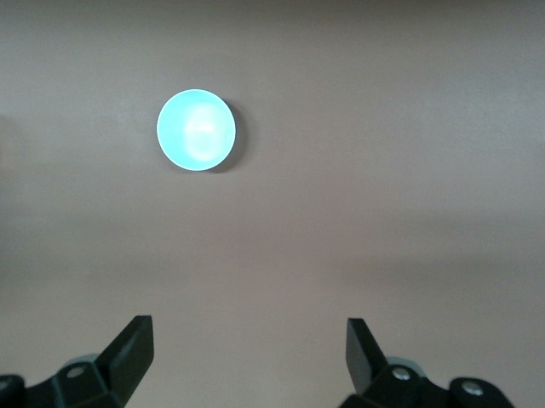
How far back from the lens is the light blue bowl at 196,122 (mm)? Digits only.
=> 528
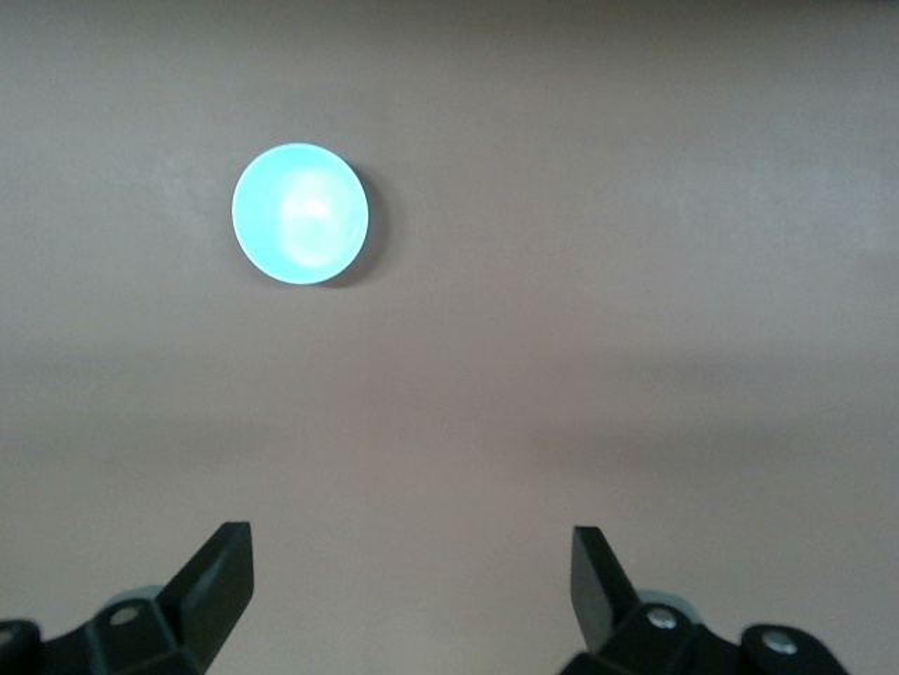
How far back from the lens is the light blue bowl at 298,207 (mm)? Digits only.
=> 511
